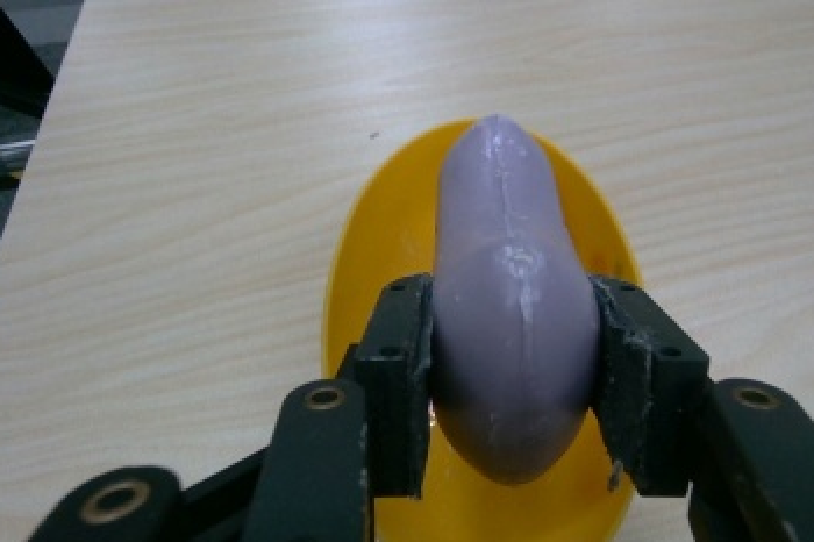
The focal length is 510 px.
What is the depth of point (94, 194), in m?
0.219
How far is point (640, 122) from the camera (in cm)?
24.1
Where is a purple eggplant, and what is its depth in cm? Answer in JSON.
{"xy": [510, 315], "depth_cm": 7.9}
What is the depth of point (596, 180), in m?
0.221
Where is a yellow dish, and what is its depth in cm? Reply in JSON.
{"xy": [370, 250], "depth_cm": 15.3}
